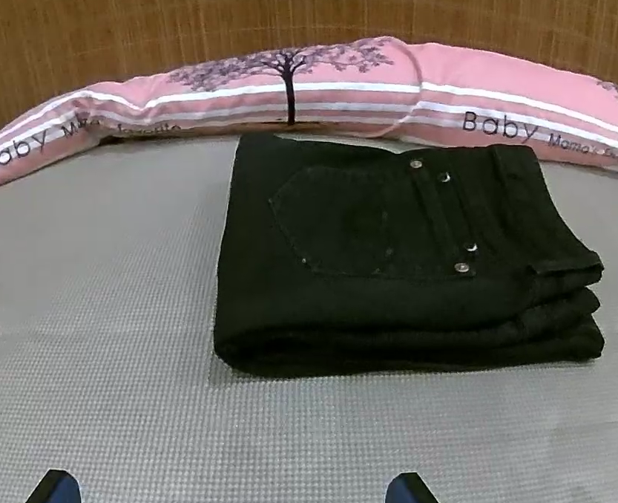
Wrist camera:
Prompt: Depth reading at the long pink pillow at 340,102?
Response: ~0.479 m.

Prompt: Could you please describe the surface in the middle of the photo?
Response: A grey, textured surface

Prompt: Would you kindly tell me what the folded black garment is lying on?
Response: The grey textured surface

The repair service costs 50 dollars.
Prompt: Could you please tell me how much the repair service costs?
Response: 50 dollars

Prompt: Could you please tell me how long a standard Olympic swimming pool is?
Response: 50 metres

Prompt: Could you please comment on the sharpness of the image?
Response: Slightly soft and grainy

